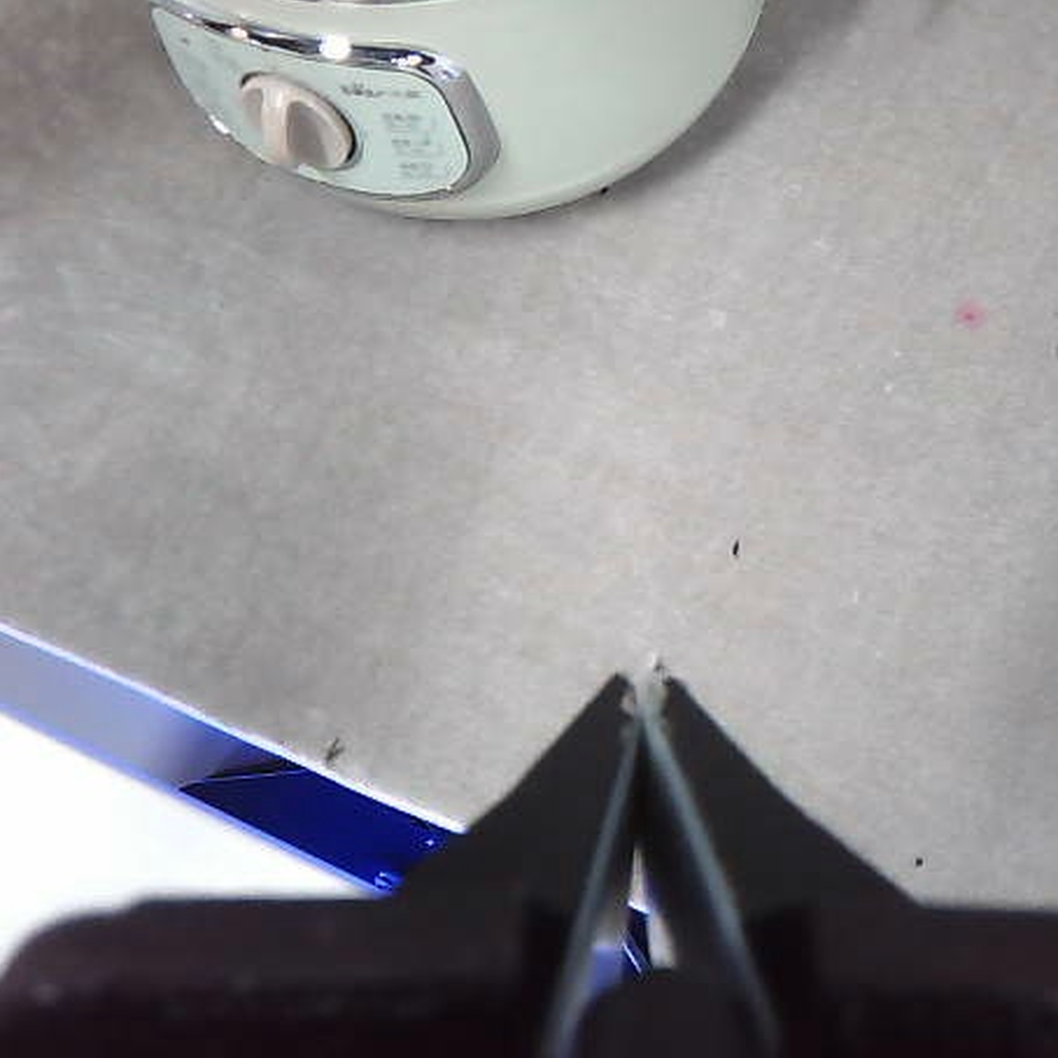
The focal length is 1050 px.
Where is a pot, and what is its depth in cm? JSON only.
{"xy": [586, 78], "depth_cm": 36.1}
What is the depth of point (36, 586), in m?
0.40
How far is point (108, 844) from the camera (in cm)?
39.7
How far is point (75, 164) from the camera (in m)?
0.46
